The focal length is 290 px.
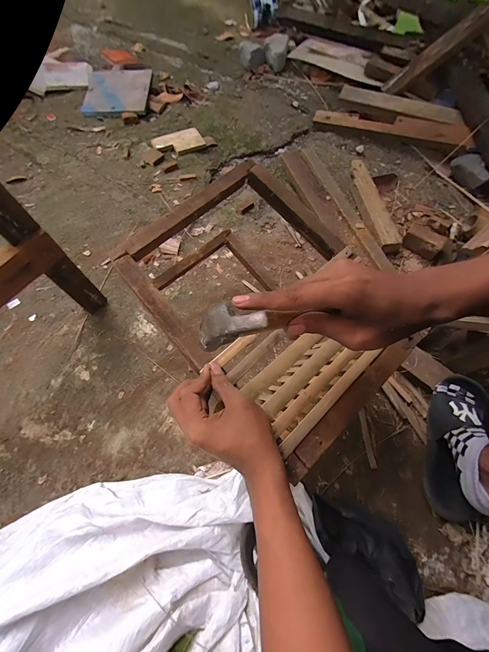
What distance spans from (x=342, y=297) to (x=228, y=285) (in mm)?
580

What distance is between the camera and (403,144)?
100.9cm

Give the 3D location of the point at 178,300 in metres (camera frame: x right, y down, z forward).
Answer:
(-0.177, -0.069, 0.769)

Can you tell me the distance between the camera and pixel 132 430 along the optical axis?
63.0 cm

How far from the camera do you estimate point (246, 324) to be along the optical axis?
207mm

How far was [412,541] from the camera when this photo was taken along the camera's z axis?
1.815 ft

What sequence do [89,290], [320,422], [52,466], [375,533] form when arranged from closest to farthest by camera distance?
[320,422]
[375,533]
[52,466]
[89,290]

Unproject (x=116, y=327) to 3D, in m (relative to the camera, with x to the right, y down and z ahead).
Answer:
(-0.326, 0.003, 0.734)

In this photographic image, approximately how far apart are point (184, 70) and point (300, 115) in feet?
1.698

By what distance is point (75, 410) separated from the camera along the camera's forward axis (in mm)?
653

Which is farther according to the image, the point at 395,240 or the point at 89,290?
the point at 395,240

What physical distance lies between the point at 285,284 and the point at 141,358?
0.425 meters

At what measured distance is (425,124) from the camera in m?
0.968

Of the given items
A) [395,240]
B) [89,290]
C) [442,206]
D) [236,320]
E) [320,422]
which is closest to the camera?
[236,320]

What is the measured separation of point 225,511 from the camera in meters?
0.503

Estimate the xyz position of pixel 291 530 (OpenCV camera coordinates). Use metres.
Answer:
(0.043, 0.188, 0.265)

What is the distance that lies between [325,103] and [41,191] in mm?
1055

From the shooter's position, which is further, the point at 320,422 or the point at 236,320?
the point at 320,422

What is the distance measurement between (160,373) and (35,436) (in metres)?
0.295

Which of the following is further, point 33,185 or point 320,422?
point 33,185

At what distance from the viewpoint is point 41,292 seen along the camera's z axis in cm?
78.5

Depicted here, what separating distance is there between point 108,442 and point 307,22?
5.579ft

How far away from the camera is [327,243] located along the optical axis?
0.423 meters
